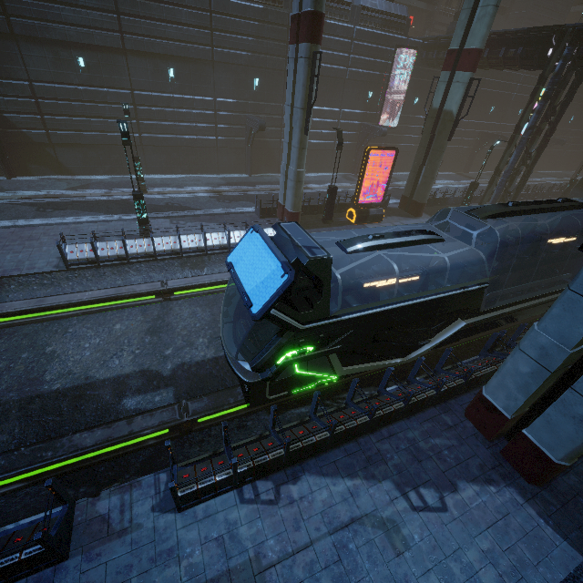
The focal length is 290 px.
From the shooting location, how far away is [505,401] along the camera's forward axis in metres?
7.52

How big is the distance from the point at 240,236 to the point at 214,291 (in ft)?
12.0

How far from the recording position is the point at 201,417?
8453 millimetres

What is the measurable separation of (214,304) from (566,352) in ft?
39.3

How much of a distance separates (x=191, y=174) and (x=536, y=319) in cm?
2717

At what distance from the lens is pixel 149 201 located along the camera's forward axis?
2009 cm

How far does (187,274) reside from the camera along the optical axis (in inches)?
580

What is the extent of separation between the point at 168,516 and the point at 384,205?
23089mm

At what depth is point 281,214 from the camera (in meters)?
19.0

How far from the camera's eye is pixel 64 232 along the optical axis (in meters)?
15.5

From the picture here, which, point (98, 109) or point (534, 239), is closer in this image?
point (534, 239)

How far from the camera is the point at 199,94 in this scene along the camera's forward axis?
23.2 m

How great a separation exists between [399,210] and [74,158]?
25748 millimetres

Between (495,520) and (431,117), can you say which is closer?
(495,520)

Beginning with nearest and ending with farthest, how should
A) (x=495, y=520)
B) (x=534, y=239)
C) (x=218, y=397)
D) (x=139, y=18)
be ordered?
(x=495, y=520) → (x=218, y=397) → (x=534, y=239) → (x=139, y=18)

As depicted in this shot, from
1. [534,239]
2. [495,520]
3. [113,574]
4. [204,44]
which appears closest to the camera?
[113,574]

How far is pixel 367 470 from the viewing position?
728cm

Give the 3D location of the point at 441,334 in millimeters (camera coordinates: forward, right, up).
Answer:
(9648, 4960, -1432)

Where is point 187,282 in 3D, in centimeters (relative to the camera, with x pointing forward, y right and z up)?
(1352, -484, 40)

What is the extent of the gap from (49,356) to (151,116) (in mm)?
20219

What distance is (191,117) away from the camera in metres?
23.7

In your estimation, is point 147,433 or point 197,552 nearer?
point 197,552

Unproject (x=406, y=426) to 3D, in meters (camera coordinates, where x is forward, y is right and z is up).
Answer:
(8.34, 3.30, -3.87)
